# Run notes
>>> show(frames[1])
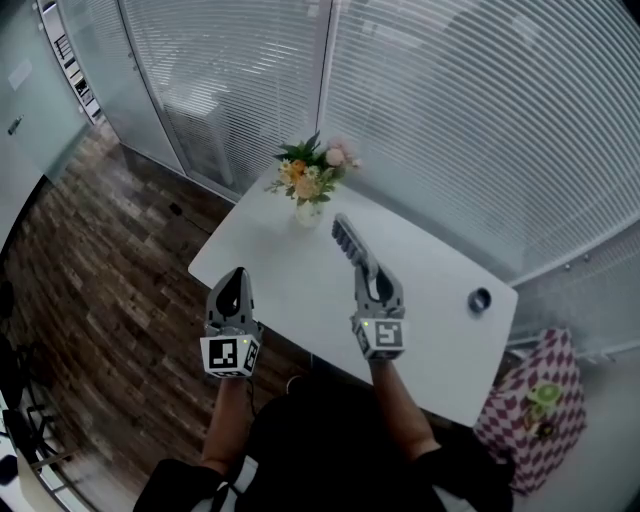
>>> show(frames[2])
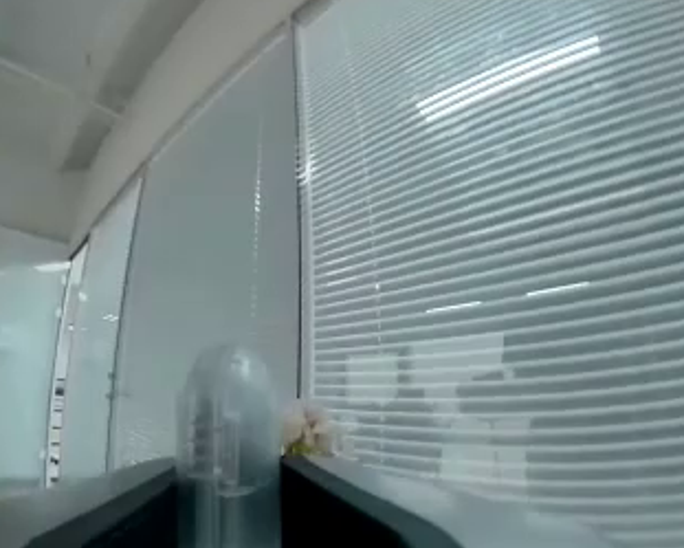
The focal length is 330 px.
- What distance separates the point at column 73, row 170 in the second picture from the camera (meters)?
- 2.26m
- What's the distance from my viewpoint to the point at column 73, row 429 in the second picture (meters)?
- 1.42m
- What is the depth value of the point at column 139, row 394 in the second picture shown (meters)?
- 0.98m
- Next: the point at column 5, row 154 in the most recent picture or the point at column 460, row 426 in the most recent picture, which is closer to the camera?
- the point at column 460, row 426 in the most recent picture
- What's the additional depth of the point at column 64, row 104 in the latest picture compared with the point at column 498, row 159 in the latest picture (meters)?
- 1.17m
